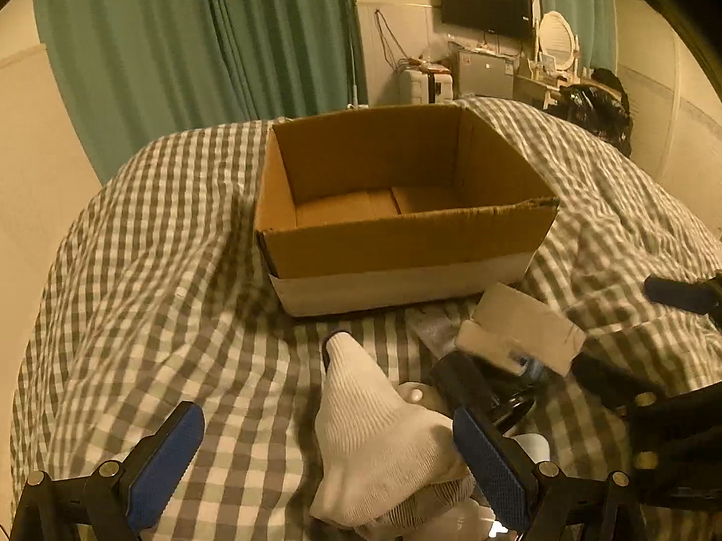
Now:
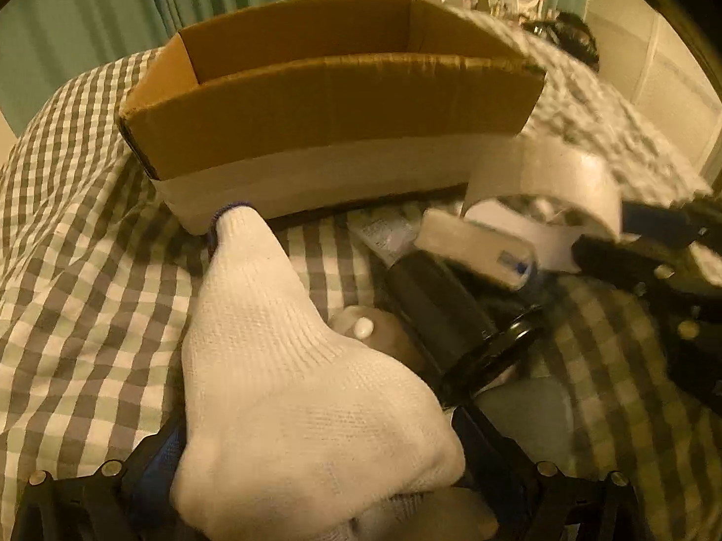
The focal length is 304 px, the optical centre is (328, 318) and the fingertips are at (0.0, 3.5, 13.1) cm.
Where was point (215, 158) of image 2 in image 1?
[322, 272]
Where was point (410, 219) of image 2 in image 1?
[450, 317]
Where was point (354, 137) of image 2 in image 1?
[416, 265]
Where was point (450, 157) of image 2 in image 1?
[481, 274]
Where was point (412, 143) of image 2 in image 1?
[455, 267]
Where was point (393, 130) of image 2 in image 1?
[443, 259]
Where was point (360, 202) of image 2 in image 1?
[415, 303]
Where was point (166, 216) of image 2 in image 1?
[266, 296]
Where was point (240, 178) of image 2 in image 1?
[335, 285]
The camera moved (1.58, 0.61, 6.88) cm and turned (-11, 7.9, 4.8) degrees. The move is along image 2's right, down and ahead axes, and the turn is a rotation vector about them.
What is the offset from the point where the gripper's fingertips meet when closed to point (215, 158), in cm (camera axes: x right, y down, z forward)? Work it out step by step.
Same point in image 1: (322, 272)
Lens distortion: too large to triangulate
Depth ≈ 11.5 cm
Right of the camera ≈ -5.0 cm
Down from the camera ≈ -7.2 cm
From the fingertips = (right, down, depth) − fingertips = (-5.0, -7.2, 11.5) − (0.0, 3.5, 13.1) = (-5.0, -10.7, -1.6) cm
Between the fingers? no
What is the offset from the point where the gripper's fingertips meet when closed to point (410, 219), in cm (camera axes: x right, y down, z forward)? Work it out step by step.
Same point in image 1: (450, 317)
Lens distortion: too large to triangulate
Depth ≈ 17.4 cm
Right of the camera ≈ 5.0 cm
Down from the camera ≈ -6.1 cm
From the fingertips = (right, down, depth) − fingertips = (5.0, -6.1, 17.4) − (0.0, 3.5, 13.1) = (5.0, -9.6, 4.3) cm
Between the fingers? no
